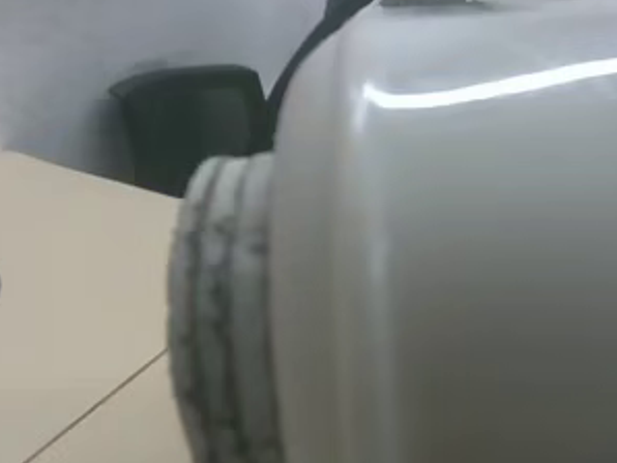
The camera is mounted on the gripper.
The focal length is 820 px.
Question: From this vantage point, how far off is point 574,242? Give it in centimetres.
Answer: Roughly 5.6 centimetres from the viewpoint.

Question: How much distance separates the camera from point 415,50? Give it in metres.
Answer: Its depth is about 0.066 metres.

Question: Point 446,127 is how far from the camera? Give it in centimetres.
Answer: 6.1 centimetres from the camera.

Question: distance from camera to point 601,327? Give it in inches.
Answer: The camera is 2.1 inches from point 601,327.

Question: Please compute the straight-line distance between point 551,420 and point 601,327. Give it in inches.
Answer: 0.3 inches

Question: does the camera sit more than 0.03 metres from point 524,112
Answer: yes

